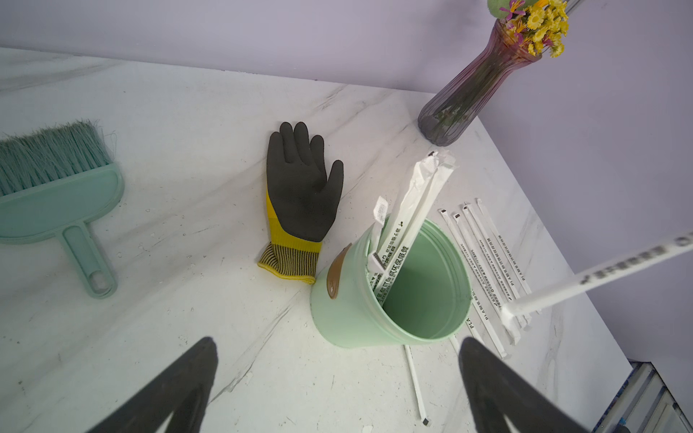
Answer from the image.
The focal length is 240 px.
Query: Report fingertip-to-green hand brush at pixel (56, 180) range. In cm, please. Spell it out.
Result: Thirty-five centimetres
